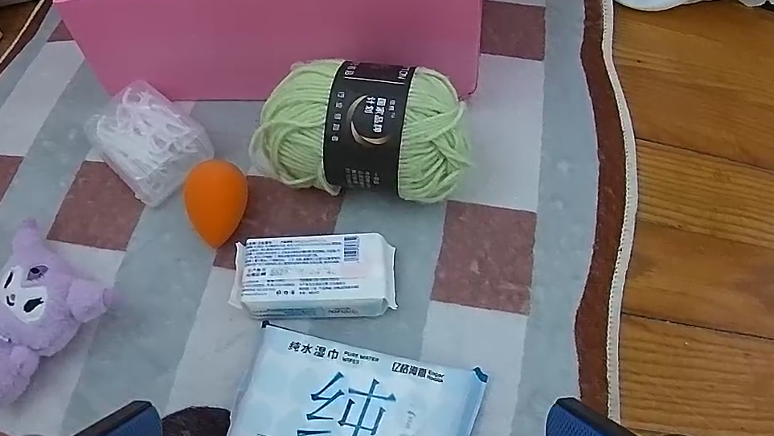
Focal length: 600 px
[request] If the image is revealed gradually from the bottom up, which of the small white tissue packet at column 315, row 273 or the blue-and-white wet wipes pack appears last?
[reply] the small white tissue packet
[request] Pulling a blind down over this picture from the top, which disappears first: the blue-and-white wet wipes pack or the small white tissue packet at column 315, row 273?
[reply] the small white tissue packet
